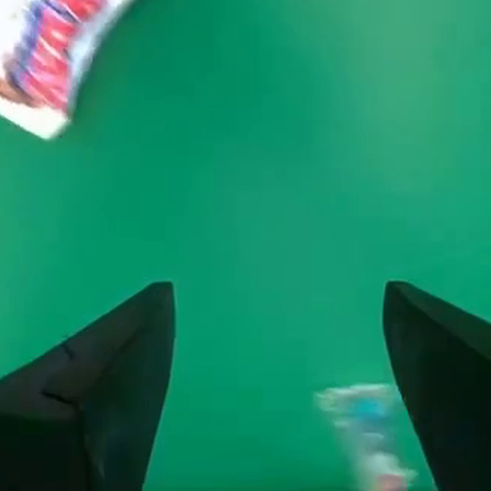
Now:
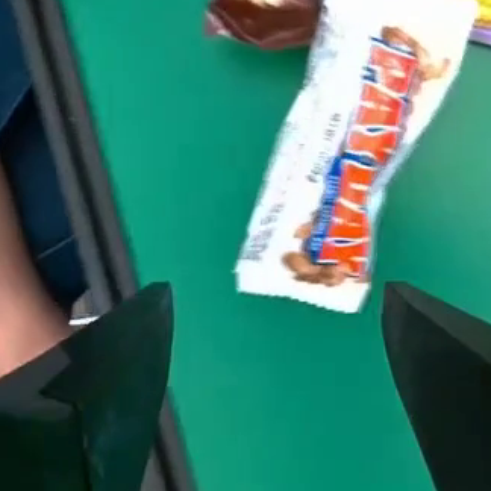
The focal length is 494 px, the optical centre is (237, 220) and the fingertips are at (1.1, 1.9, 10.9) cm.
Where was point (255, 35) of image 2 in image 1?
out of view
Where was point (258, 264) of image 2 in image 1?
out of view
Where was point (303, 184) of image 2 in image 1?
[8, 17]
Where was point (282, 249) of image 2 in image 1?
out of view
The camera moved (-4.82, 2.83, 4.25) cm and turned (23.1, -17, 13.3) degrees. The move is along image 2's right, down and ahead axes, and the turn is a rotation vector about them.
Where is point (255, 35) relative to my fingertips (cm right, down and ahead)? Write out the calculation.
Same point in image 1: out of view, so can't triangulate
Depth ≈ 14.9 cm
Right of the camera = (x − centre x) × depth ÷ focal length = (255 − 237) × 14.9 ÷ 494 = 0.5 cm
Down from the camera = (y − centre y) × depth ÷ focal length = (35 − 220) × 14.9 ÷ 494 = -5.6 cm
Offset = (right, down, depth) − fingertips = (0.5, -5.6, 14.9) − (1.1, 1.9, 10.9) = (-0.6, -7.5, 4.0) cm
Would closing now pinch that exact spot? no
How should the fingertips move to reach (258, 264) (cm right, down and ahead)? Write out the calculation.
Same point in image 1: out of view, so can't triangulate
Depth ≈ 15.3 cm
Right of the camera = (x − centre x) × depth ÷ focal length = (258 − 237) × 15.3 ÷ 494 = 0.7 cm
Down from the camera = (y − centre y) × depth ÷ focal length = (264 − 220) × 15.3 ÷ 494 = 1.4 cm
Offset = (right, down, depth) − fingertips = (0.7, 1.4, 15.3) − (1.1, 1.9, 10.9) = (-0.4, -0.5, 4.4) cm
Would closing now pinch that exact spot? no
